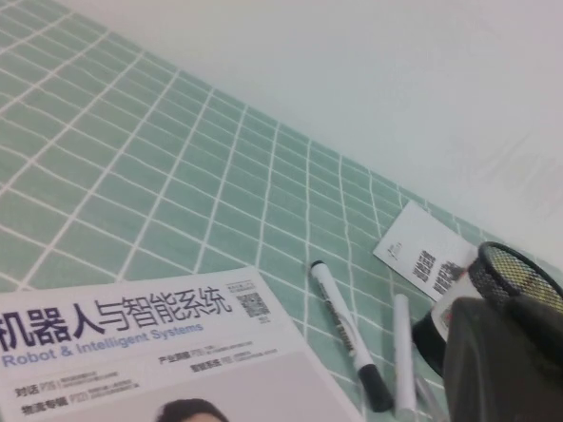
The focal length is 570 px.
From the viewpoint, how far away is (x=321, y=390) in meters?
0.399

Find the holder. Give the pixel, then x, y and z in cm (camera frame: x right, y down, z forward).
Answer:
(518,278), at (20.1, 5.7, 49.4)

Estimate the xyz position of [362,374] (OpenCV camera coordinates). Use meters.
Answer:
(0.059, 0.119, 0.422)

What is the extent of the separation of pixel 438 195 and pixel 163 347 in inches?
21.23

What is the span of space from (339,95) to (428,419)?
43.6 centimetres

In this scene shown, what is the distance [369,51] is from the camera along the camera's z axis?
71.0 cm

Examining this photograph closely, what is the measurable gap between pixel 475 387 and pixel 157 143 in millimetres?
501

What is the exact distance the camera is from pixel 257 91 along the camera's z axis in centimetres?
74.8

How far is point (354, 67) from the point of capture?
721mm

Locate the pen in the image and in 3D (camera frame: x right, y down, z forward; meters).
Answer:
[346,339], at (0.051, 0.100, 0.447)

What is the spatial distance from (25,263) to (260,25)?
45.2 centimetres

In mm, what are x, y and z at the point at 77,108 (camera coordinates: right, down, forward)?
(-190, -95, 539)

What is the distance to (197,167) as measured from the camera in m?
0.563

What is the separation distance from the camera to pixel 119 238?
0.420 m

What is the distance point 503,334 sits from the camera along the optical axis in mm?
94

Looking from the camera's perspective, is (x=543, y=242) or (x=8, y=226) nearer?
(x=8, y=226)

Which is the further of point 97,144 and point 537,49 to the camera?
point 537,49

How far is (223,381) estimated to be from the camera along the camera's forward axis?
1.182ft
